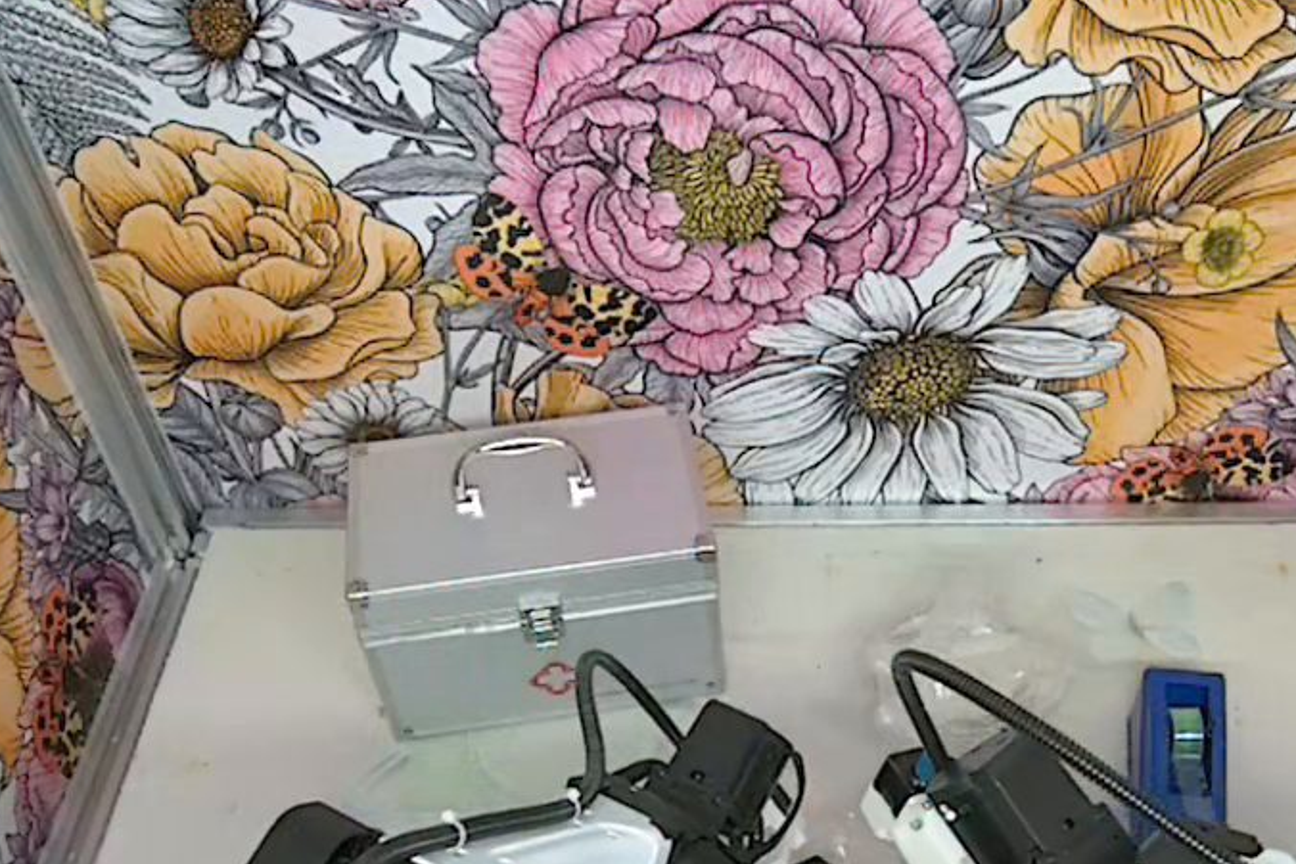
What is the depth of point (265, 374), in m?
1.16
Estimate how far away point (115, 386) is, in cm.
113.2
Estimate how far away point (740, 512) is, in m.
1.28
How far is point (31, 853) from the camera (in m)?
1.07
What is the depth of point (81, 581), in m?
1.14
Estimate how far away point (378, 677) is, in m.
1.02
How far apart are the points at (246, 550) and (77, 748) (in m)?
0.21
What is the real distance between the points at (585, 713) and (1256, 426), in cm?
68.6
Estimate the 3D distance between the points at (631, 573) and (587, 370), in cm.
24.1
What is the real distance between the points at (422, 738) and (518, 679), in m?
0.11
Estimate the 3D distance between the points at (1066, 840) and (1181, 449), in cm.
62.7
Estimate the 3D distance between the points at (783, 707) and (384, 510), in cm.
32.5
